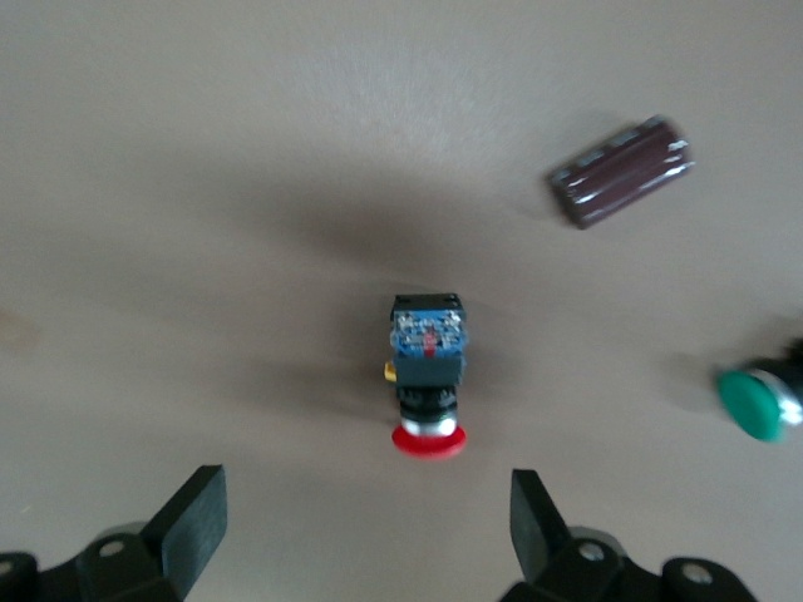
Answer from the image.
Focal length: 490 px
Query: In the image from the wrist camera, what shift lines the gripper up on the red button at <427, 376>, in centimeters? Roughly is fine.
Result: Right: 2 cm, up: 2 cm.
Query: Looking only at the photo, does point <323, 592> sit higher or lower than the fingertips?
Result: Lower.
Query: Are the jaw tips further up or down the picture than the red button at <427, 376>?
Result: Down.
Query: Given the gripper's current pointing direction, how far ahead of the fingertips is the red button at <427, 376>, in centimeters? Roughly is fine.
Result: Roughly 7 cm.
